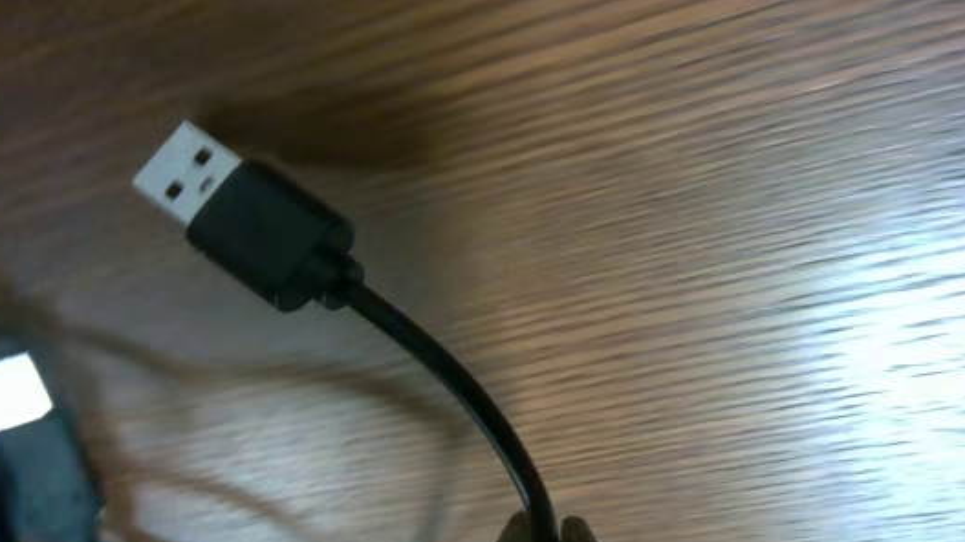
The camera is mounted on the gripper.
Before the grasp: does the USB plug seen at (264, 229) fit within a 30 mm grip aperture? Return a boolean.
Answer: True
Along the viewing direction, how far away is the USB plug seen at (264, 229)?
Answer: 79 mm
